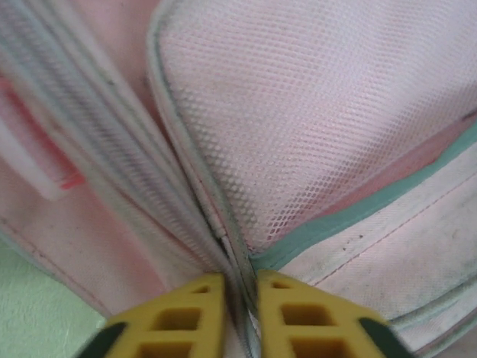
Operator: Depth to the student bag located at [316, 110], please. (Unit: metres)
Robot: Maybe 0.094 m.
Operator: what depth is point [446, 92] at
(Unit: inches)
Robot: About 4.6 in.
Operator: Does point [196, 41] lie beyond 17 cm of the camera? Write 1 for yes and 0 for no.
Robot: 0
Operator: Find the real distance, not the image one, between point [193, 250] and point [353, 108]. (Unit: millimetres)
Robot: I get 70 mm.
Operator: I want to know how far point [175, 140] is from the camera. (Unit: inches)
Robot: 3.3 in, roughly.
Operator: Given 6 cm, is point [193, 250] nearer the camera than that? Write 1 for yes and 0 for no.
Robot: 0
